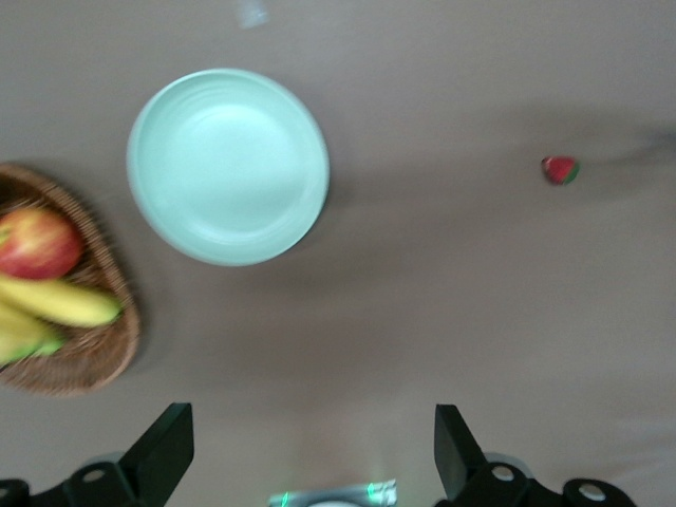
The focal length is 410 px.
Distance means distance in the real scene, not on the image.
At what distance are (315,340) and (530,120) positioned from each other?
35.8cm

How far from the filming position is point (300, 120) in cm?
41.2

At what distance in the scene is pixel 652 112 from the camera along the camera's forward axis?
0.445m

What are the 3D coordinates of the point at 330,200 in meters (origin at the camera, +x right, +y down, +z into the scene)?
(-0.013, -0.065, 0.459)

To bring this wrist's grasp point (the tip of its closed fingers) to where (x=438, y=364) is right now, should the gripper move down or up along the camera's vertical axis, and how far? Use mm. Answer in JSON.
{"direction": "down", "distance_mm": 81}

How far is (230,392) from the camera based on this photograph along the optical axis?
1.786 feet

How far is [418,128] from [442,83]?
0.162ft

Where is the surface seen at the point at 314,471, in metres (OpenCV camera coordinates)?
(-0.040, 0.316, 0.603)

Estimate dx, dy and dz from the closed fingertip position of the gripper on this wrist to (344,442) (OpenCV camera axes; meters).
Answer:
(0.015, 0.202, 0.422)

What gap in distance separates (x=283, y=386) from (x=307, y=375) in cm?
3.6

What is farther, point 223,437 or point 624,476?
point 624,476

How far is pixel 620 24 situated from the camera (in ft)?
1.353

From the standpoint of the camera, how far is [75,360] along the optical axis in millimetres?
499

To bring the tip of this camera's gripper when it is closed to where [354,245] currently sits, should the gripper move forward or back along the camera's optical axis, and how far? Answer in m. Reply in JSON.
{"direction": "forward", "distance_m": 0.316}

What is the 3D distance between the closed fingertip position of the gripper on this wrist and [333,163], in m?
0.326

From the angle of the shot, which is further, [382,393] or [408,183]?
[382,393]

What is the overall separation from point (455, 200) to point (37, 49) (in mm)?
451

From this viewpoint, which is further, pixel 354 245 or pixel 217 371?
pixel 217 371

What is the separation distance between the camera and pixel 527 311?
52.6 centimetres

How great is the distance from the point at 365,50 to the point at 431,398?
1.461ft

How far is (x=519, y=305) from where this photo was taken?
522mm

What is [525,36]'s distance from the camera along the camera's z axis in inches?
16.18

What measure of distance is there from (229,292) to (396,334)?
21.6 centimetres

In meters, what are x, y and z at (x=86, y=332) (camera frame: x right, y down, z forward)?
(-0.308, 0.089, 0.490)

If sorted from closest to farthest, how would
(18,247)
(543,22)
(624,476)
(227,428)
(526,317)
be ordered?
(18,247) < (543,22) < (526,317) < (227,428) < (624,476)

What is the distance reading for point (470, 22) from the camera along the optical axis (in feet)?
1.326

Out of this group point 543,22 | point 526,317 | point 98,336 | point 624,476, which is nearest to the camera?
point 543,22
